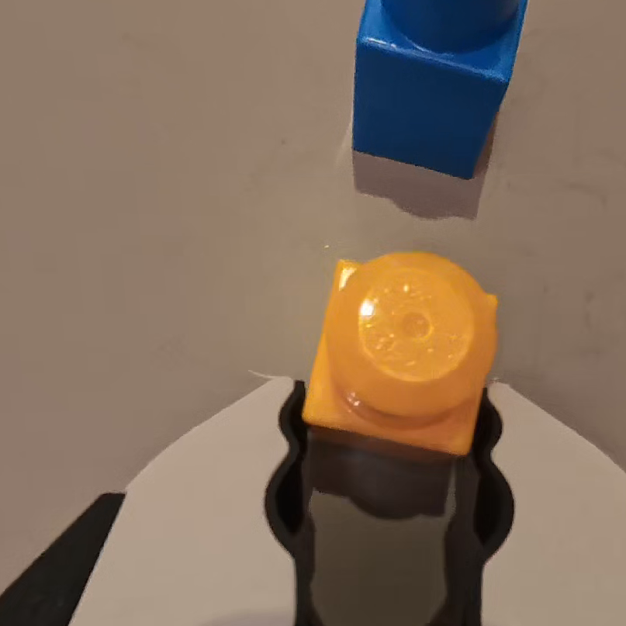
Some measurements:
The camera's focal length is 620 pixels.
Input: How much extra depth does point (602,83) have over point (437,508)?
Output: About 0.032 m.
Input: How far away does point (149,28) sit from the point where this was shot?
Output: About 0.181 m.
Input: Nearer to camera: point (194,520), or point (81,50)?
Output: Point (194,520).
